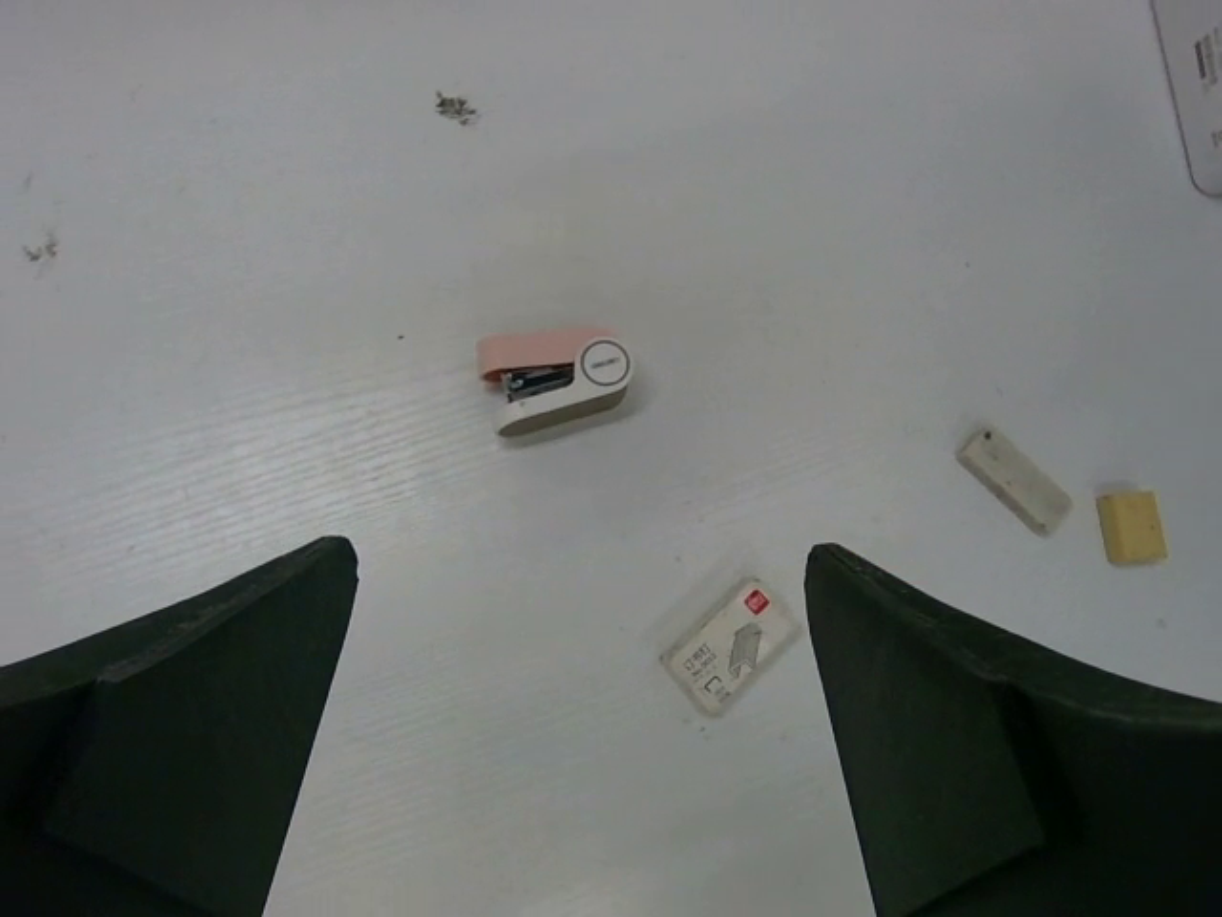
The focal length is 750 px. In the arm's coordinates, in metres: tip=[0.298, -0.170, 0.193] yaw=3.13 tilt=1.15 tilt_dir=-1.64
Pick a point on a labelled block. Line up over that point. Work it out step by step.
Labelled block: pixel (1131, 520)
Going straight down, the gripper lands at: (537, 614)
Error right in the image ≈ 0.276 m
Error up in the image ≈ 0.045 m
Image right, in the arm's axes = (cos(yaw), sin(yaw)) = (cos(3.13), sin(3.13)) = (-1.000, 0.012)
Image up, in the arm's axes = (-sin(yaw), cos(yaw)) = (-0.012, -1.000)
Move = error right × image right + error up × image up = 0.276 × (-1.000, 0.012) + 0.045 × (-0.012, -1.000) = (-0.277, -0.042) m
New position = tip + move = (0.298, -0.170) + (-0.277, -0.042) = (0.021, -0.212) m
Distance to move = √((-0.277)² + (-0.042)²) = 0.280 m
Lined up already (within 0.02 m)? 0.280 ≥ 0.02, so no
